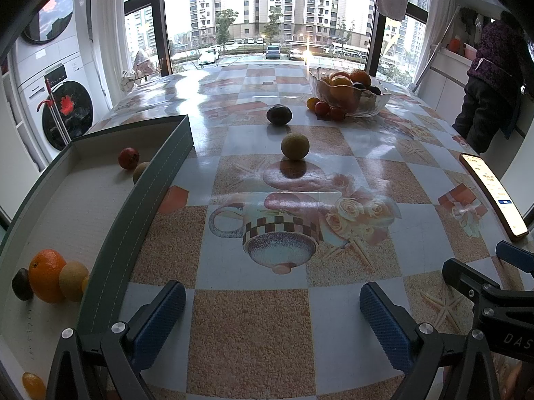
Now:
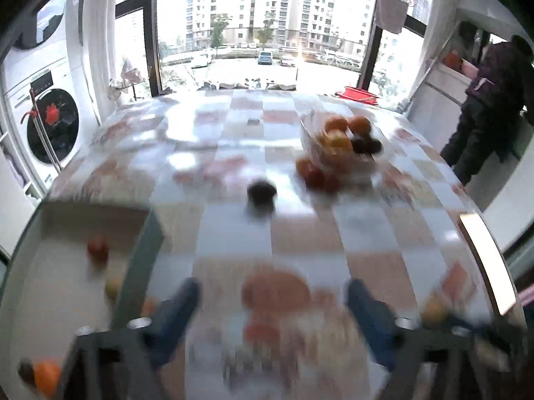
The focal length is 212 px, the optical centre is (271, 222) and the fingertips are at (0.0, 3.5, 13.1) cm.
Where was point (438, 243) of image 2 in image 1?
[441, 166]
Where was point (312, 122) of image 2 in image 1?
[318, 72]
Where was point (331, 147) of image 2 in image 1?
[335, 85]
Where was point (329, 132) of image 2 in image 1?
[333, 77]
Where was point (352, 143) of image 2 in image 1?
[353, 85]
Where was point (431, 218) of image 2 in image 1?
[432, 149]
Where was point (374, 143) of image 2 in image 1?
[374, 89]
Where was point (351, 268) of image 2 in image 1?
[362, 166]
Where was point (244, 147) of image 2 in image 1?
[261, 97]
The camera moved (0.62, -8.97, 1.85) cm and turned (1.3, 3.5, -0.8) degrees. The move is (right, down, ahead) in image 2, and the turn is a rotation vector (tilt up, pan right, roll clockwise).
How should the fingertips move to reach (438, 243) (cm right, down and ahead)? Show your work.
Same point in image 1: (441, 166)
Lens distortion: too large to triangulate
Depth by eye ≈ 19.6 cm
Right of the camera ≈ 20.0 cm
Down from the camera ≈ 2.5 cm
From the fingertips = (right, down, depth) - fingertips = (20.0, 2.5, 19.6) - (0.0, 3.5, 13.1) = (20.0, -1.0, 6.5) cm
Would the fingertips close on that exact spot? no
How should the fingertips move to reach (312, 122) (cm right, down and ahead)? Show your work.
Same point in image 1: (318, 72)
Lens distortion: too large to triangulate
Depth by eye ≈ 25.9 cm
Right of the camera ≈ 5.4 cm
Down from the camera ≈ -13.5 cm
From the fingertips = (right, down, depth) - fingertips = (5.4, -13.5, 25.9) - (0.0, 3.5, 13.1) = (5.4, -17.0, 12.8) cm
Would the fingertips close on that exact spot? no
